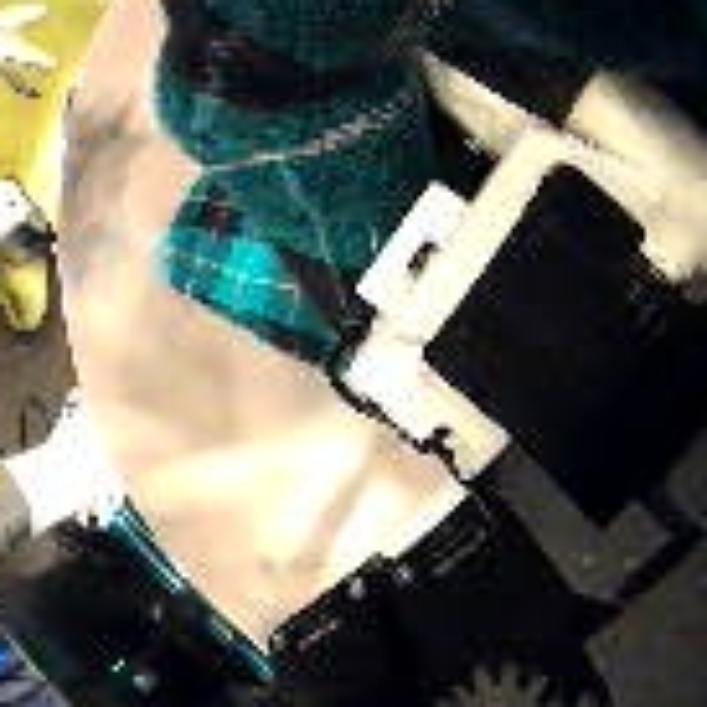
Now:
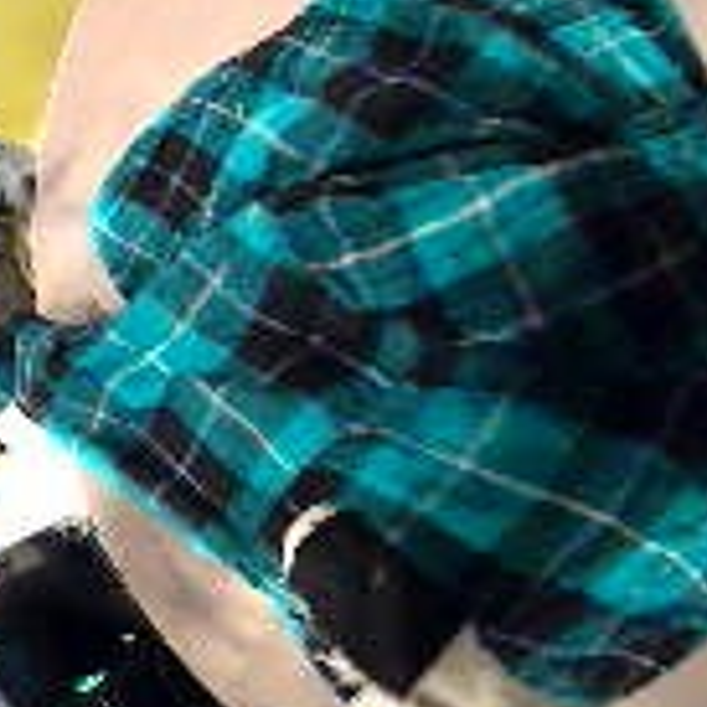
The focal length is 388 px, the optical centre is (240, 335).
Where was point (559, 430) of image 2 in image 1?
moved
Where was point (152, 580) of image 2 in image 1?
[183, 529]
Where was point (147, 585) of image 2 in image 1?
[178, 536]
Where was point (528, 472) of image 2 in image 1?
moved
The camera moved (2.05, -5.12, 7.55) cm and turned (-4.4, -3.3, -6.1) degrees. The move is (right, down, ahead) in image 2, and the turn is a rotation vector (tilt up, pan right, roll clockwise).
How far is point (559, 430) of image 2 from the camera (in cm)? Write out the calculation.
Same point in image 1: it moved, so can't triangulate
Depth by eye ~ 7.2 cm
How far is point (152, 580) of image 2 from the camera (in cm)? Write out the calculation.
Same point in image 1: (183, 529)
Lens distortion: too large to triangulate
Depth by eye ~ 28.3 cm
